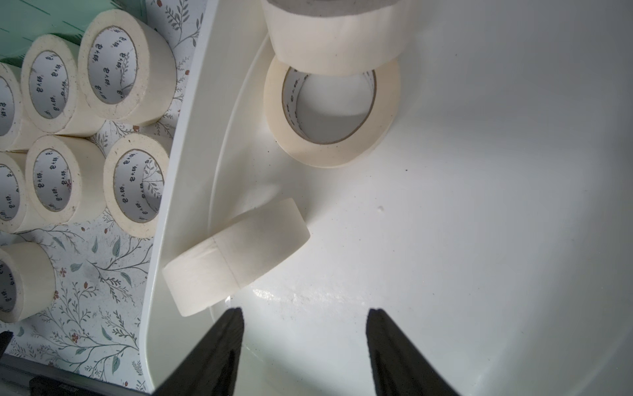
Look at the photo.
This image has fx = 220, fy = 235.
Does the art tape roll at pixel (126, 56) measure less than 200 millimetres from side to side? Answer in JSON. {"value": true}
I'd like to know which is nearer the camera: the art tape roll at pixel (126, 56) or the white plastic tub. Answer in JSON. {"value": "white plastic tub"}
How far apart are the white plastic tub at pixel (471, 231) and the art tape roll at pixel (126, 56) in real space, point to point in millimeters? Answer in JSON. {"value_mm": 452}
